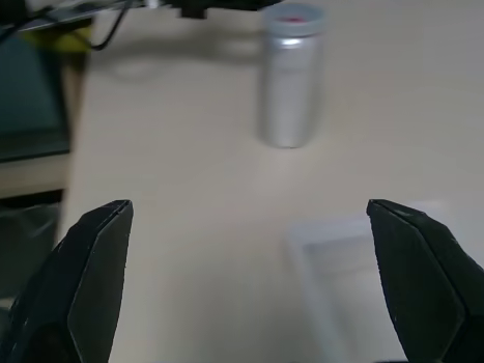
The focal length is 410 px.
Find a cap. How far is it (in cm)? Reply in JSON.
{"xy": [287, 19], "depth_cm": 31.9}
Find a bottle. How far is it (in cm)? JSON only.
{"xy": [291, 74], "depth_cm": 34.2}
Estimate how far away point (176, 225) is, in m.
0.308
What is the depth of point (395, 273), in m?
0.105
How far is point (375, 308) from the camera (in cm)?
24.0
